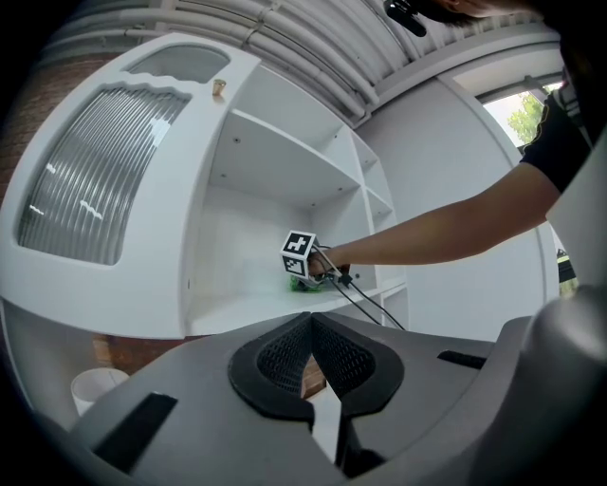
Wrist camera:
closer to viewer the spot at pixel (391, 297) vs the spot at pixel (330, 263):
The spot at pixel (330, 263)
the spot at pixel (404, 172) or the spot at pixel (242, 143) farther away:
The spot at pixel (404, 172)
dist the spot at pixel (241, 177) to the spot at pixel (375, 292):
46.3 cm
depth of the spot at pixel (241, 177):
34.6 cm
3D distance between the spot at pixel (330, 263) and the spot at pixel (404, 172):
102.3 cm
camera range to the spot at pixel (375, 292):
33.3 cm
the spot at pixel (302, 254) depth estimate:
29.1 cm
